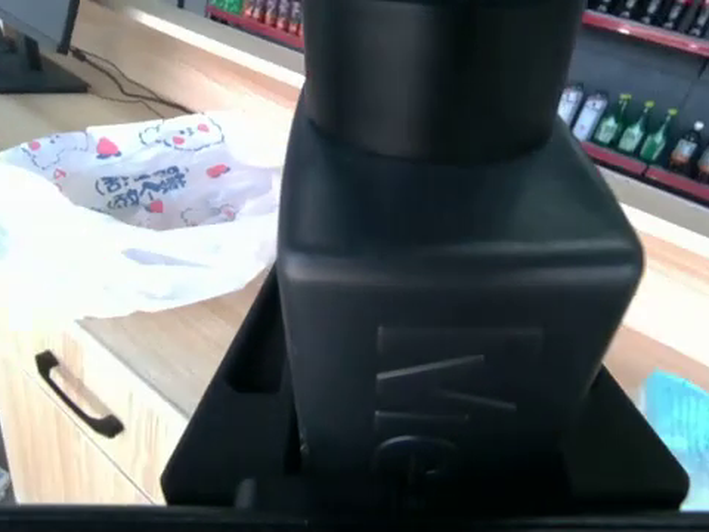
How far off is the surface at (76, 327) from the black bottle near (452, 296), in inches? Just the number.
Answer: 16.4
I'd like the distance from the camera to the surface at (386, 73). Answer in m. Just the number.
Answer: 0.054
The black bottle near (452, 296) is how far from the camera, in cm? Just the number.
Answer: 5.1
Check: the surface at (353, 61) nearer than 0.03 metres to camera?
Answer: no
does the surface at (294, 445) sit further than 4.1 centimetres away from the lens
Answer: yes
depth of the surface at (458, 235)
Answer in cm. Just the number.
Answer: 5.1
